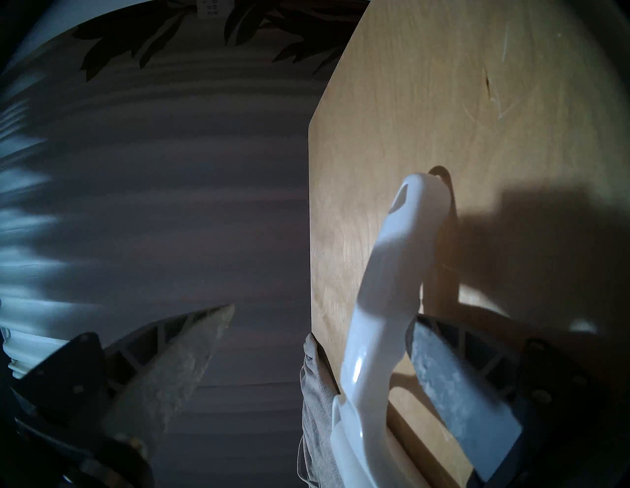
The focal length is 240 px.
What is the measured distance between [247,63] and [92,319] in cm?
143.8

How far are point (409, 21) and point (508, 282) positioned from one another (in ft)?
0.470

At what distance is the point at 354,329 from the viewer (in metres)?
0.106

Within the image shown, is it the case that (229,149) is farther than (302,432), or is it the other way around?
(302,432)

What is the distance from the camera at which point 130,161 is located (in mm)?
930

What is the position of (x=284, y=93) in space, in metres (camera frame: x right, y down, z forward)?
(-0.117, -0.633, 0.970)

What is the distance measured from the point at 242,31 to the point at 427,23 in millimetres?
849

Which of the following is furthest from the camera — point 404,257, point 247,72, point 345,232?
point 247,72

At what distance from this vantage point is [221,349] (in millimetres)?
1132

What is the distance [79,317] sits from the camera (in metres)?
1.018

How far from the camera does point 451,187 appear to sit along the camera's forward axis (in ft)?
0.328

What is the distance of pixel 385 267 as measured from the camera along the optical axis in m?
0.100

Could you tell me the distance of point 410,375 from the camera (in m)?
0.135

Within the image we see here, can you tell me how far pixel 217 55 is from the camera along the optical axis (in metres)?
0.907

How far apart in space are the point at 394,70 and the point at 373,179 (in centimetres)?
7.4

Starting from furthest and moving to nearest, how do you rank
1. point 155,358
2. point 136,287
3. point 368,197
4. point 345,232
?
point 136,287, point 345,232, point 368,197, point 155,358

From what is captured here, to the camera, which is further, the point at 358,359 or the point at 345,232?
the point at 345,232

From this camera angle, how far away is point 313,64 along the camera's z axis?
96.2 cm

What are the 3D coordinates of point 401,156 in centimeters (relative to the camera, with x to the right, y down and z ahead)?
(5.4, -5.1, 13.9)

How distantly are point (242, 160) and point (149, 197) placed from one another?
0.440 m

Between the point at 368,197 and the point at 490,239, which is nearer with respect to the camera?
the point at 490,239

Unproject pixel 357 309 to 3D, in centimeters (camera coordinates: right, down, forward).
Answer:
(2.1, 3.1, 10.8)

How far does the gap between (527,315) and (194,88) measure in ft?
4.005
